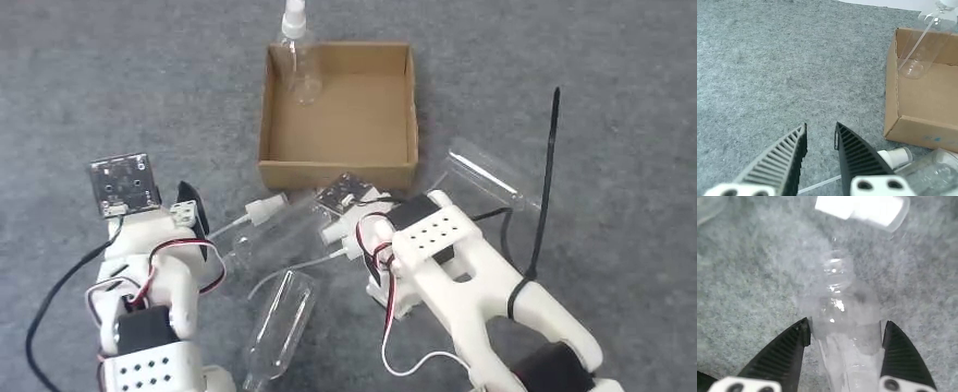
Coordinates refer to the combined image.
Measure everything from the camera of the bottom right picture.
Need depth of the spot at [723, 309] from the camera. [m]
0.139 m
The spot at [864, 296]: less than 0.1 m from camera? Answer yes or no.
no
